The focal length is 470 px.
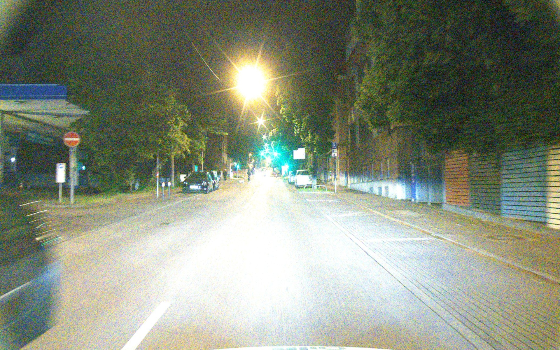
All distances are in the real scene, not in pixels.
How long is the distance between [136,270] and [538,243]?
24.5ft

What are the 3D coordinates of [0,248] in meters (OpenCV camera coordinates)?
(-2.29, 0.59, 3.80)

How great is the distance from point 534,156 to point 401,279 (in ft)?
21.3

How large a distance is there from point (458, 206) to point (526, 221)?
172 inches

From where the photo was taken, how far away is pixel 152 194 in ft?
91.3

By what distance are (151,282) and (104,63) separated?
67.5 feet

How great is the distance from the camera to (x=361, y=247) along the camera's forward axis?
9498 millimetres

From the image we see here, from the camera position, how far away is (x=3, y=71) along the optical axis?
4890 centimetres

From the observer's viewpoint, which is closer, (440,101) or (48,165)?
(440,101)

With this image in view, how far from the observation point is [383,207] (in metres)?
18.3

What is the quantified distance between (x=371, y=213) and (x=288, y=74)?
19.5 meters

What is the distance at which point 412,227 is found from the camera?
12.2m

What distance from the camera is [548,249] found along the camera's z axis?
27.7 ft

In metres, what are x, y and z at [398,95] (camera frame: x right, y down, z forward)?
(3.55, -2.26, 14.63)

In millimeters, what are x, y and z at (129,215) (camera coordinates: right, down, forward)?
(-5109, 1364, 15550)

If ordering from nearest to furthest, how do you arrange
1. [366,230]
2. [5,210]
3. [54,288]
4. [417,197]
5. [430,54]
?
1. [5,210]
2. [54,288]
3. [366,230]
4. [430,54]
5. [417,197]

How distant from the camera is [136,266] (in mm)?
7448

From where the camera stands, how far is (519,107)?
1136 centimetres

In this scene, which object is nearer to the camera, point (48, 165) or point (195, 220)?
point (195, 220)

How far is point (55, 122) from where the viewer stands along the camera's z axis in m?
33.2

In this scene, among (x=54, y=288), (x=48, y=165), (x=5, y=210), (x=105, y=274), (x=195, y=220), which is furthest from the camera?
(x=48, y=165)

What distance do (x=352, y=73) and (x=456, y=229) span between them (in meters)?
25.3

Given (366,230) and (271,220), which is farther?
(271,220)
